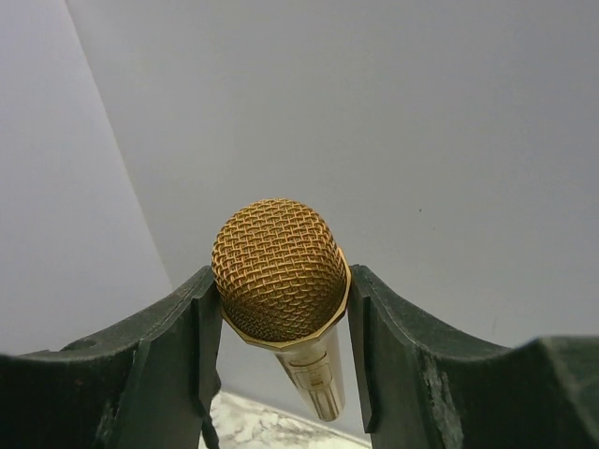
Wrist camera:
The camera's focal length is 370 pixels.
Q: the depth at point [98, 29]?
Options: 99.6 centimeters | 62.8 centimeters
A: 62.8 centimeters
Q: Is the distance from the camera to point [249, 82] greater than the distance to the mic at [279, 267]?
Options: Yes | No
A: Yes
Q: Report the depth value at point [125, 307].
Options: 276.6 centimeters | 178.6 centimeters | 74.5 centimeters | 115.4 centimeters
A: 74.5 centimeters
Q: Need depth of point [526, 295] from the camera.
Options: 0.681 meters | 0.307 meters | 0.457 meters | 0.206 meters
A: 0.457 meters
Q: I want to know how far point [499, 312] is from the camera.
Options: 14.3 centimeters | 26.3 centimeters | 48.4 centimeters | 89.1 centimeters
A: 48.4 centimeters
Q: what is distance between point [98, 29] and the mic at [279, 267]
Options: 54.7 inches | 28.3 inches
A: 28.3 inches
